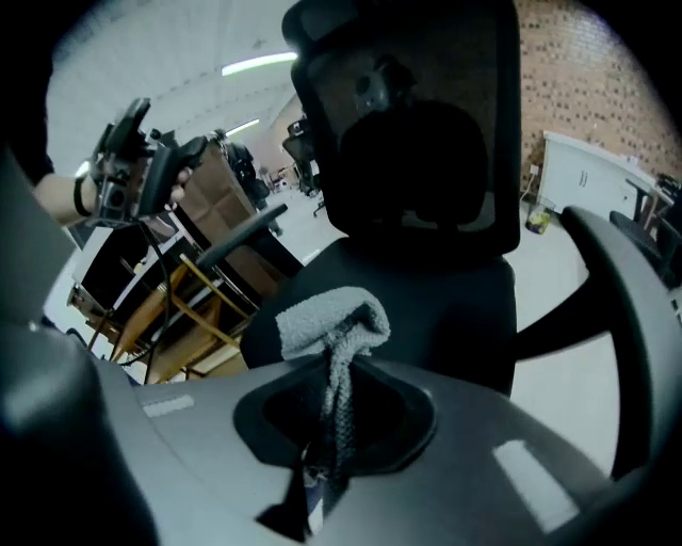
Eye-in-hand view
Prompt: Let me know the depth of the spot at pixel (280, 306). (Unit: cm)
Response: approx. 36.8 cm

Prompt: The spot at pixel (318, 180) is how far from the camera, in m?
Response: approx. 1.798 m

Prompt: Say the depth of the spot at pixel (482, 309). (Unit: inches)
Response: approx. 8.1 in

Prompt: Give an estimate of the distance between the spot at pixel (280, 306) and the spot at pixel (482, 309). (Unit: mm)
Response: approx. 405 mm

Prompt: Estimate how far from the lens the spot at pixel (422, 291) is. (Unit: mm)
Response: approx. 271 mm

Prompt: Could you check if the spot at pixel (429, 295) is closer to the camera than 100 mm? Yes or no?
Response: no

